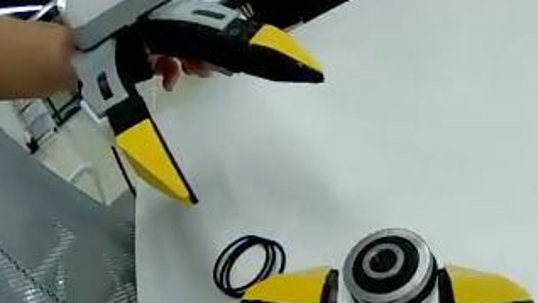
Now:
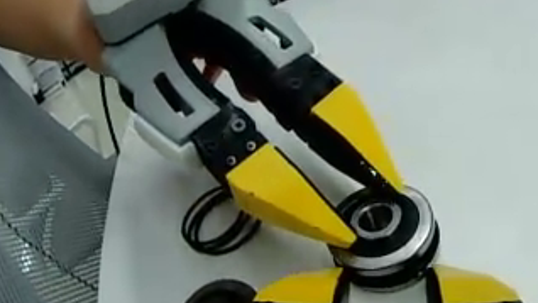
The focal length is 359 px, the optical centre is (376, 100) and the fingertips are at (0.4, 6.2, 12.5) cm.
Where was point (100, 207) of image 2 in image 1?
[124, 260]
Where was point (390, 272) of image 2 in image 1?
out of view
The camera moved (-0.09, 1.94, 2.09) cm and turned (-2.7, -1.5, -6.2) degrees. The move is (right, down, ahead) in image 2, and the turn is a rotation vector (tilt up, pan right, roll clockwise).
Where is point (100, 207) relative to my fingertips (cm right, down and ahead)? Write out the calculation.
Match in image 1: (124, 260)
Lens distortion: too large to triangulate
Estimated depth ≈ 21.9 cm
Right of the camera ≈ -22.5 cm
Down from the camera ≈ 8.7 cm
Offset = (right, down, depth) − fingertips = (-22.5, 8.7, 21.9) − (0.4, 6.2, 12.5) = (-22.9, 2.5, 9.4) cm
Between the fingers? no
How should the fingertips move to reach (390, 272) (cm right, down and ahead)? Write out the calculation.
Match in image 1: out of view, so can't triangulate
Estimated depth ≈ 11.6 cm
Right of the camera ≈ 0.5 cm
Down from the camera ≈ 6.0 cm
Offset = (right, down, depth) − fingertips = (0.5, 6.0, 11.6) − (0.4, 6.2, 12.5) = (0.1, -0.2, -0.9) cm
Between the fingers? yes
